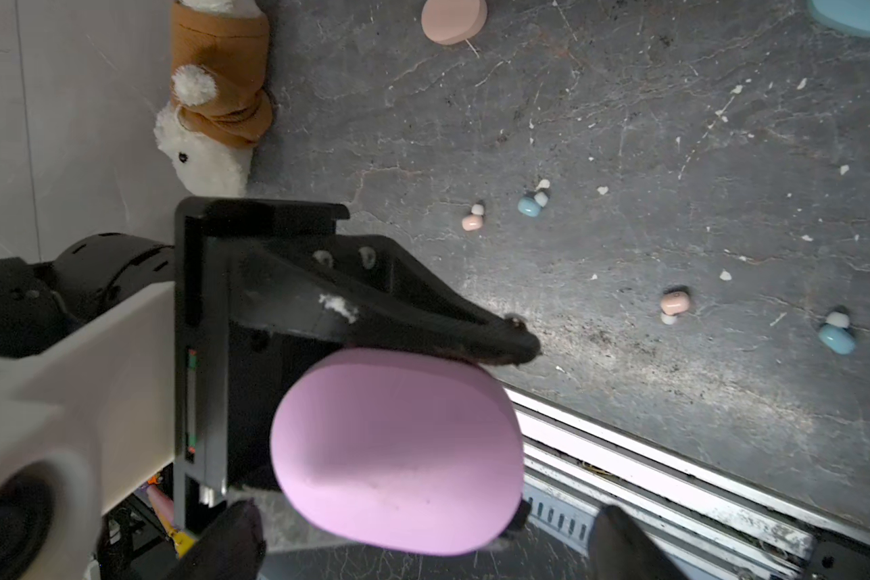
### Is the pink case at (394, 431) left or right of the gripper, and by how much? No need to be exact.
6 mm to the left

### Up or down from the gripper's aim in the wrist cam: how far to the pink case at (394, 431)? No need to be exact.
9 mm up

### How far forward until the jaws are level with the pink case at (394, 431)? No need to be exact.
15 mm

